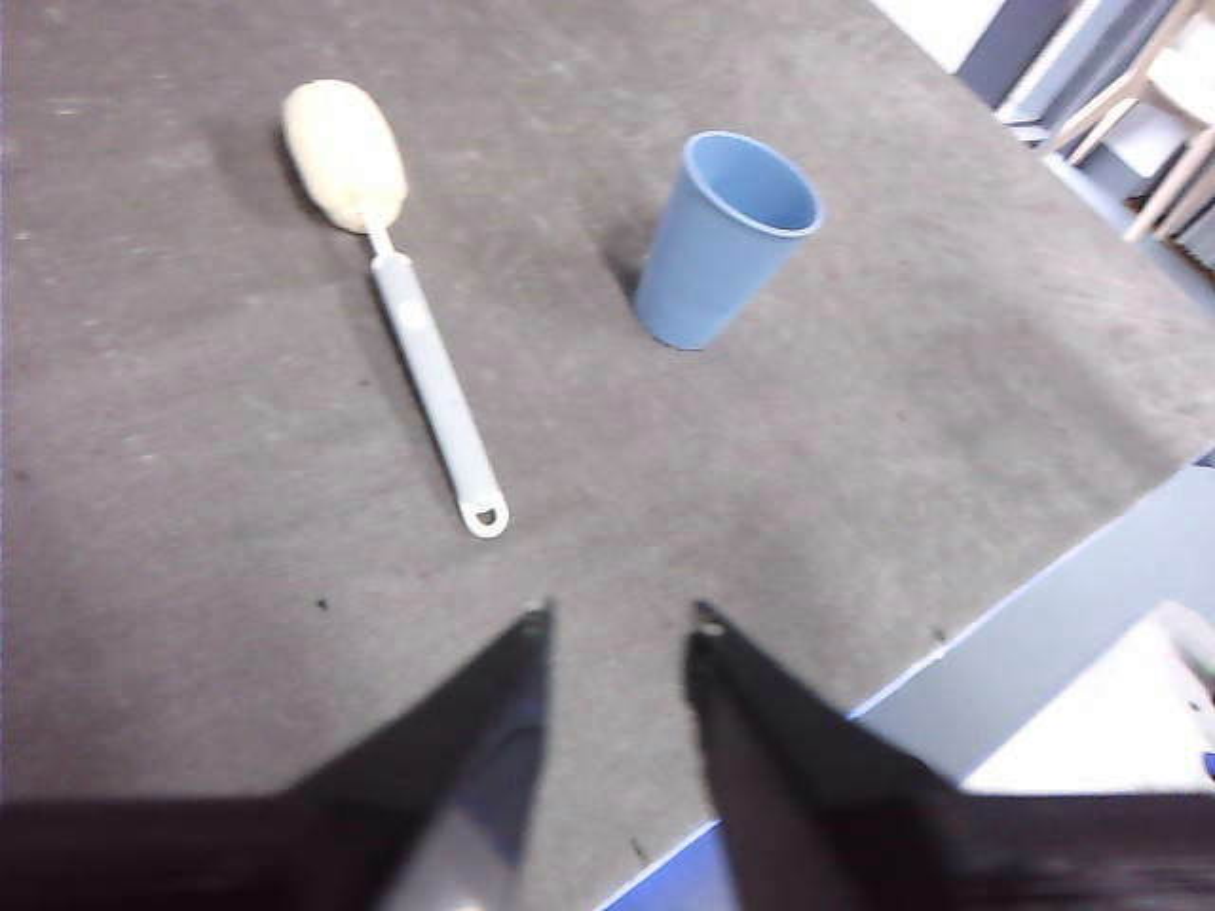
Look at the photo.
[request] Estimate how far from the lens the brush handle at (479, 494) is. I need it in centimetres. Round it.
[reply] 40 cm
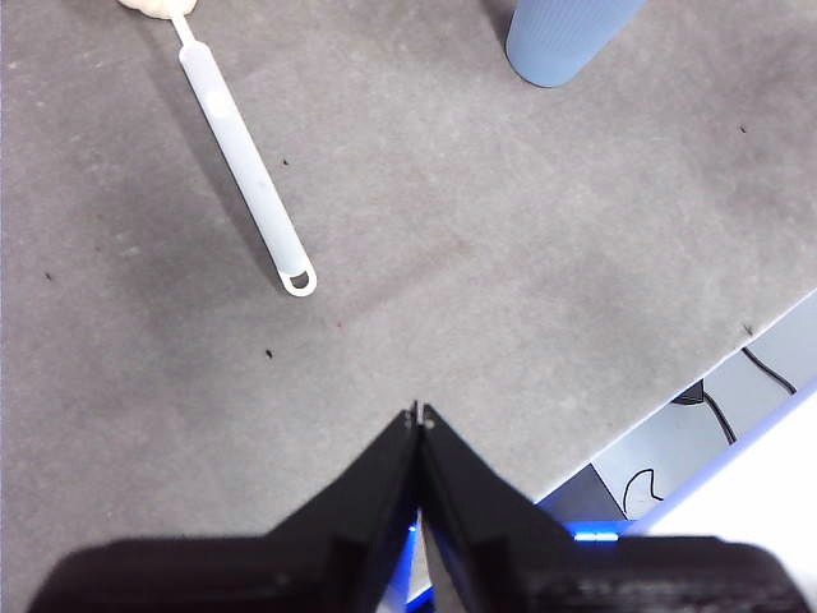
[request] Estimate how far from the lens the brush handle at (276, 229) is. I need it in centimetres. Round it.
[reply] 34 cm
